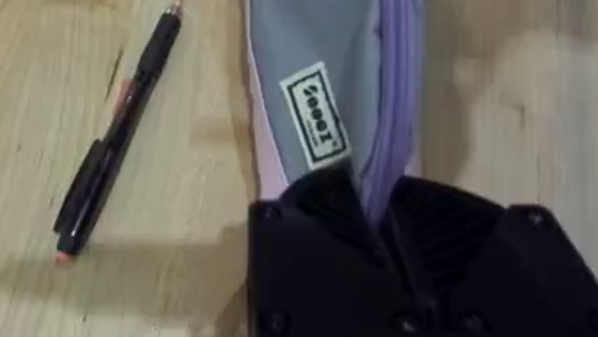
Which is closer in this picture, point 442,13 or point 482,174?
point 482,174

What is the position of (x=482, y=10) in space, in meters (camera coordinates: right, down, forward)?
(0.100, -0.087, 0.304)

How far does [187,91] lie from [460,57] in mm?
146

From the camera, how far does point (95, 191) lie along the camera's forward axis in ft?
0.762

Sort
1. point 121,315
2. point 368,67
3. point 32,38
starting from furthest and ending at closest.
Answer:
point 32,38, point 121,315, point 368,67

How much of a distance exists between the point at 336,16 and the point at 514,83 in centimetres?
13.4

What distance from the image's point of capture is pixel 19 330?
0.218 metres

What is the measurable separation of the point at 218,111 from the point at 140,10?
70 millimetres

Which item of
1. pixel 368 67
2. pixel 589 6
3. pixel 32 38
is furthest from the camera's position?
pixel 589 6

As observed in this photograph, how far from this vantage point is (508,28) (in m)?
0.303

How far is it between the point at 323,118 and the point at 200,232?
79 millimetres

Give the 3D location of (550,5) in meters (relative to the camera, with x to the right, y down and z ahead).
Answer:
(0.140, -0.092, 0.312)

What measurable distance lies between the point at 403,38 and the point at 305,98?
0.045 m

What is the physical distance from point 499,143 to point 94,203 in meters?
0.201

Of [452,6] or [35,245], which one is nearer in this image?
[35,245]

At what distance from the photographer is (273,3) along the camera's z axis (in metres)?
0.223

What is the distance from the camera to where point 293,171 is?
8.78 inches

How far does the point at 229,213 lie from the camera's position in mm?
248

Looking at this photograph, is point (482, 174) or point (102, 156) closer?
point (102, 156)

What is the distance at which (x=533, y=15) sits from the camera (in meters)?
0.308

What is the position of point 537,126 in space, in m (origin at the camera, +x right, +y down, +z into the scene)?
(0.122, -0.022, 0.288)

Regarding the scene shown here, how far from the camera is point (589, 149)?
289 mm

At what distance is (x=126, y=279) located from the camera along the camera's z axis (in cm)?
23.1
